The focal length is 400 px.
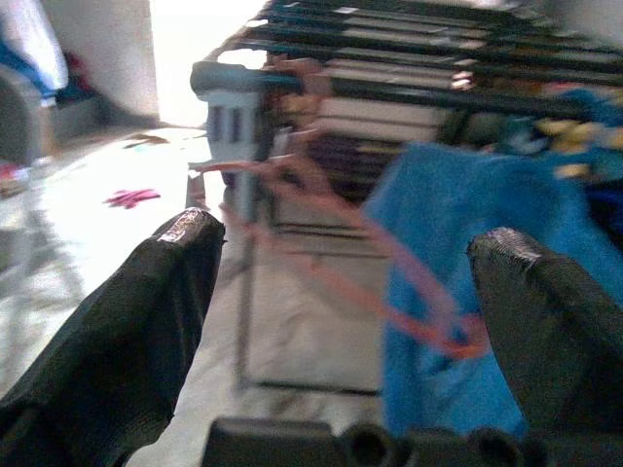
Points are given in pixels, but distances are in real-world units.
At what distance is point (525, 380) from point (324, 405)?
98.7 centimetres

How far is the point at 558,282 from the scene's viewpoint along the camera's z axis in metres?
0.072

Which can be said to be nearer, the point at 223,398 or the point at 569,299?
the point at 569,299

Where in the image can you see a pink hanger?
(409, 293)

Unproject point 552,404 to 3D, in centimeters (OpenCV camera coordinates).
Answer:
(4.3, 3.1, 7.1)

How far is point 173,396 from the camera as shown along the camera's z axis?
7.6 cm

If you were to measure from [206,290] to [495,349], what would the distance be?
6.8 cm

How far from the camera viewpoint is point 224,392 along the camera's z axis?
99.1 centimetres

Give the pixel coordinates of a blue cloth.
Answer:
[458,244]

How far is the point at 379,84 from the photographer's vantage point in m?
0.330

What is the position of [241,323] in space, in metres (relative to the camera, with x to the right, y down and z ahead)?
(-0.164, 0.217, 0.943)

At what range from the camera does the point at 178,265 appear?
0.073 meters

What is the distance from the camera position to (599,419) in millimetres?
62

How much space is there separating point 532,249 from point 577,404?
0.030m

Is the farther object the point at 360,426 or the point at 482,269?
the point at 482,269

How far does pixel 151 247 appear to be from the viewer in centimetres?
7.5

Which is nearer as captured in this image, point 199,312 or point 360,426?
point 360,426

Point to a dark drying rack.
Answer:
(389, 91)

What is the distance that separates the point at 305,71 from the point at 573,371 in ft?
0.983

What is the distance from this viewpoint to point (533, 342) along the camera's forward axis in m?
0.076
